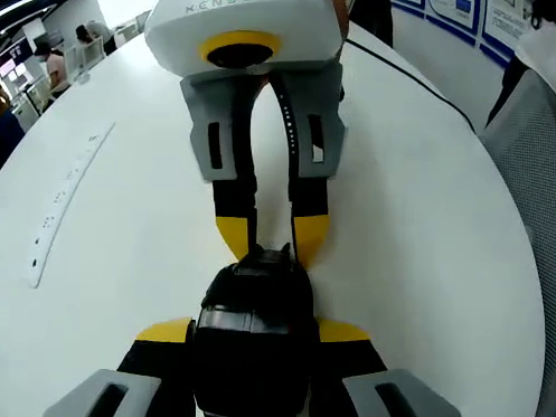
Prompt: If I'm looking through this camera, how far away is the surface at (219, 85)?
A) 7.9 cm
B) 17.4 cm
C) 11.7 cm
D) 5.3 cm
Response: C

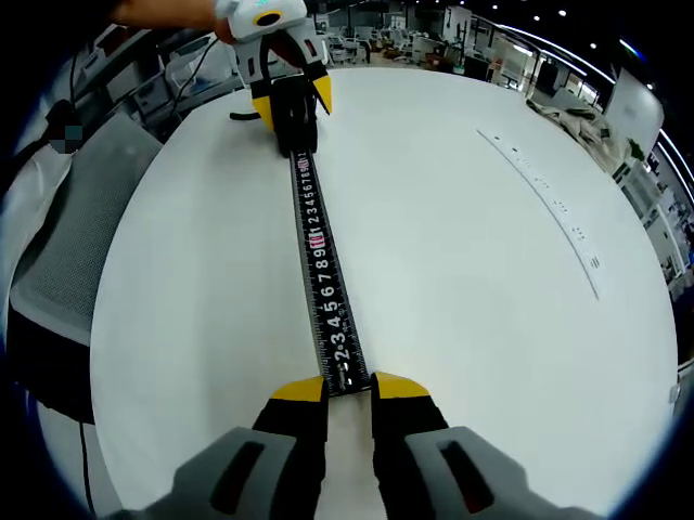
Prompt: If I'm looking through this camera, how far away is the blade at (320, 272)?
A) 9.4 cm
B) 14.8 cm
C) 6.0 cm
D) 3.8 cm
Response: B

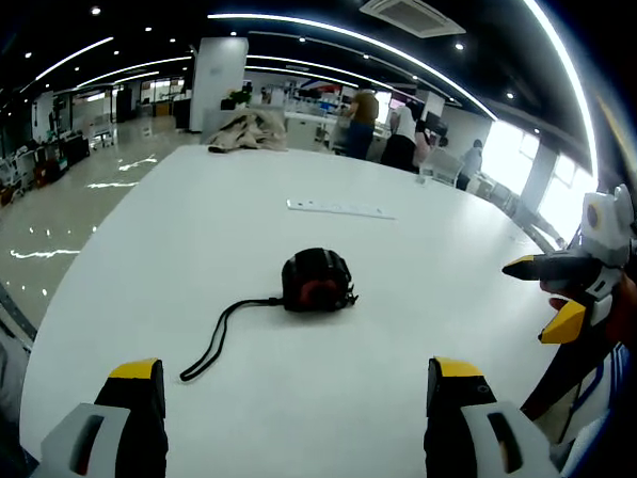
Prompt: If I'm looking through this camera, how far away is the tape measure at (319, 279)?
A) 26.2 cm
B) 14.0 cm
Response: A

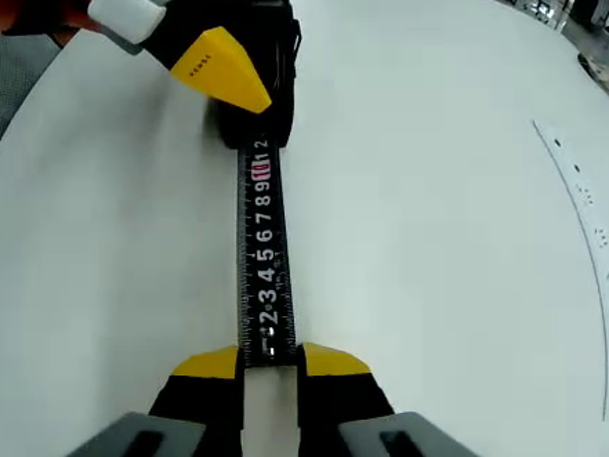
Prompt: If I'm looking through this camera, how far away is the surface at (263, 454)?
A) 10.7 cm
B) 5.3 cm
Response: A

